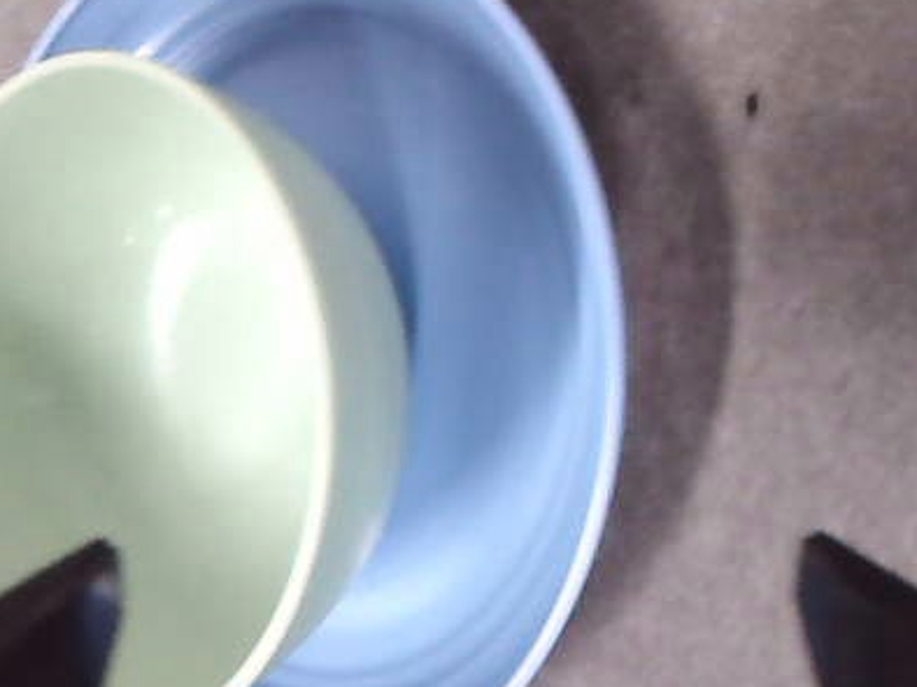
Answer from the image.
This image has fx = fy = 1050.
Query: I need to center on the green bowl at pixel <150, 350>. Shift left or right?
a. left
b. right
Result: a
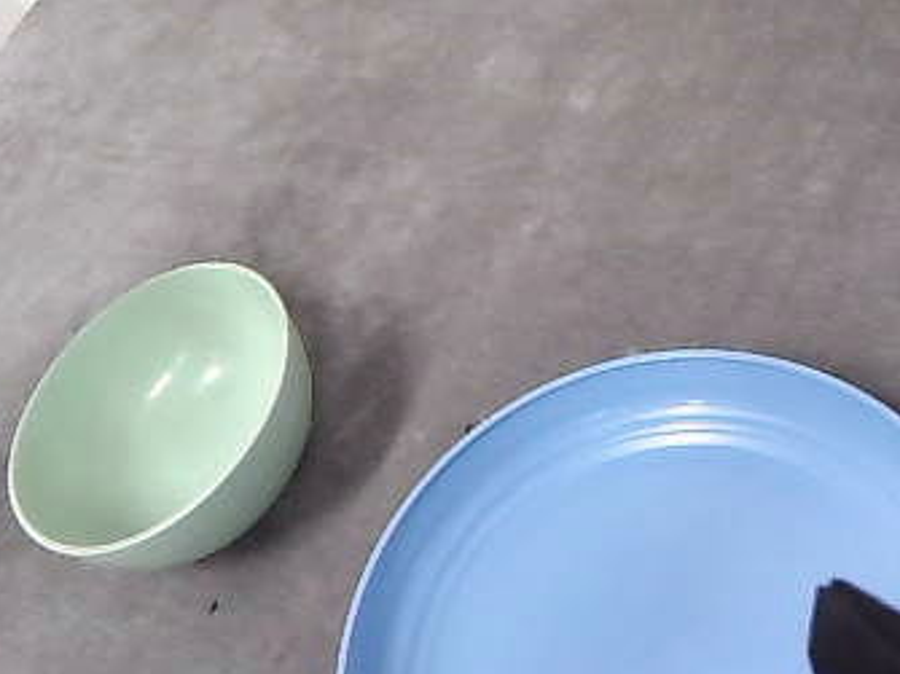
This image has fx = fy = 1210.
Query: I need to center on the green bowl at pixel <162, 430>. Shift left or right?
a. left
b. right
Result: a
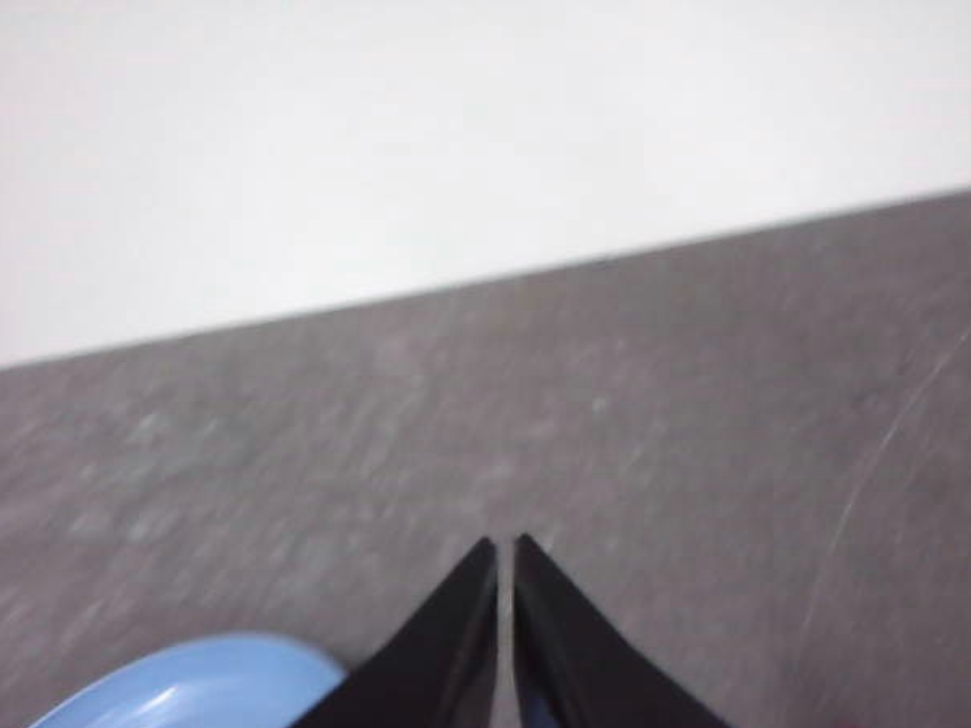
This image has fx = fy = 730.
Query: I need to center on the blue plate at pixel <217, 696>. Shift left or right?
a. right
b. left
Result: b
